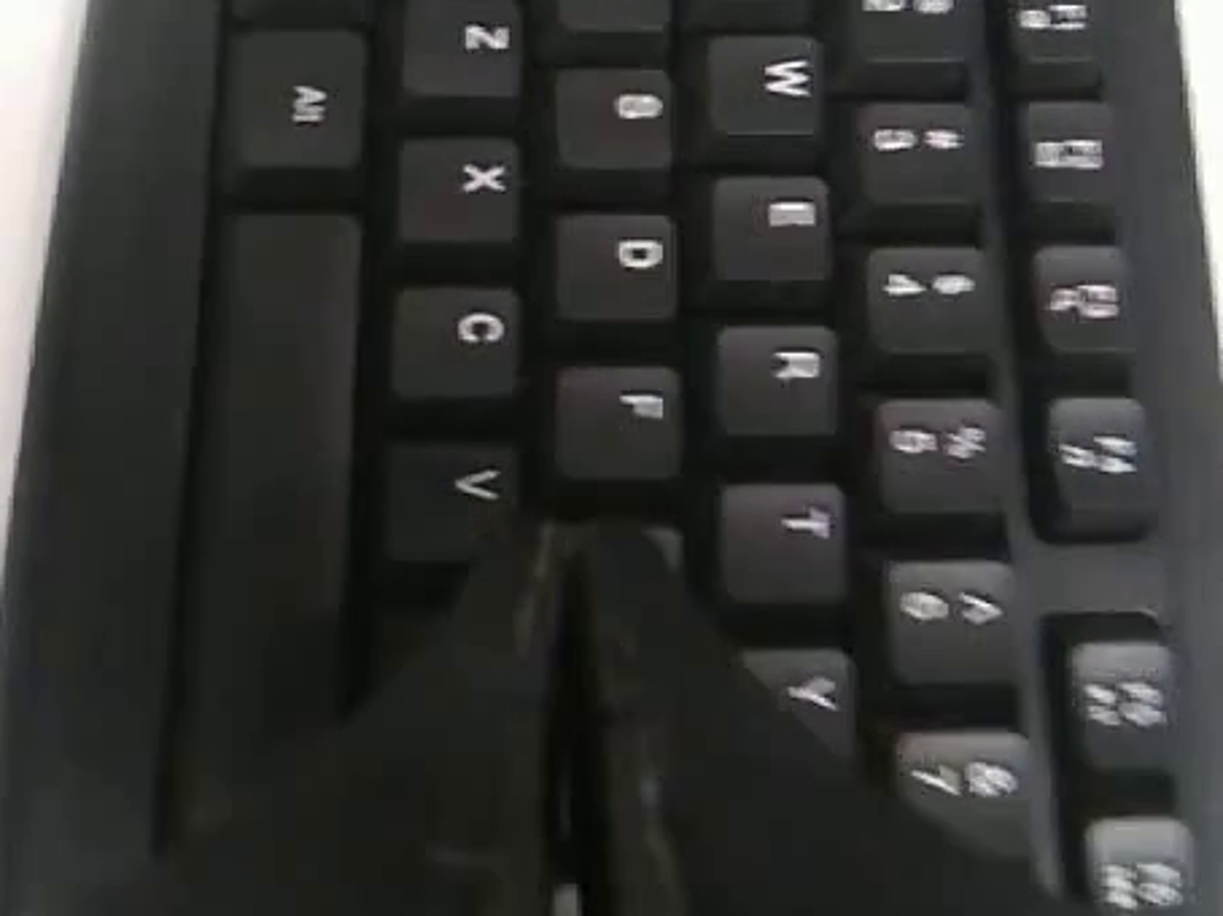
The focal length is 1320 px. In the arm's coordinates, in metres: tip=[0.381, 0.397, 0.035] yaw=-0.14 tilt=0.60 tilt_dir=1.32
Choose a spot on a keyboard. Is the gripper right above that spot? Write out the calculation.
Keyboard: pixel (653, 122)
Where the gripper would land: (542, 677)
Error right in the image ≈ 0.013 m
Error up in the image ≈ 0.066 m
Image right, in the arm's axes = (cos(yaw), sin(yaw)) = (cos(-0.14), sin(-0.14)) = (0.990, -0.140)
Image up, in the arm's axes = (-sin(yaw), cos(yaw)) = (0.140, 0.990)
Move = error right × image right + error up × image up = 0.013 × (0.990, -0.140) + 0.066 × (0.140, 0.990) = (0.022, 0.064) m
Target = tip + move = (0.381, 0.397) + (0.022, 0.064) = (0.403, 0.461) m
Distance to move = √(0.022² + 0.064²) = 0.068 m
Lined up (within 0.02 m)? 0.068 ≥ 0.02, so no
